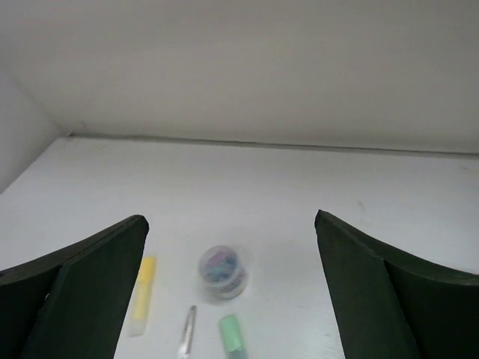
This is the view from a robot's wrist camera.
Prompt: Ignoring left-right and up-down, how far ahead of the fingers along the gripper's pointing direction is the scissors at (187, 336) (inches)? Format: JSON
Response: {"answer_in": 0.5}

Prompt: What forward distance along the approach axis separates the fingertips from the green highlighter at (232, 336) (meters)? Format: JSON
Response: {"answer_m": 0.006}

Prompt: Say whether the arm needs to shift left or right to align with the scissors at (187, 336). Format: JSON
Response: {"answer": "left"}

